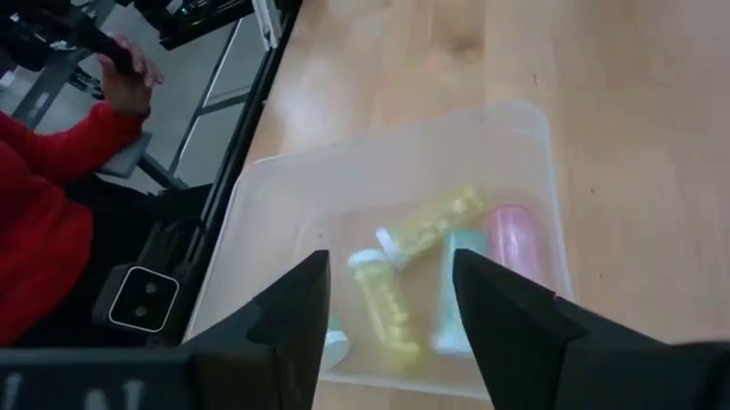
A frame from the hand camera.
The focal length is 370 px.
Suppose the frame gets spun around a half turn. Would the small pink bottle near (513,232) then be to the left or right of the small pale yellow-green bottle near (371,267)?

Left

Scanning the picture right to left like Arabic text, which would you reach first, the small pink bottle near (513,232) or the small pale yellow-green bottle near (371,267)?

The small pink bottle

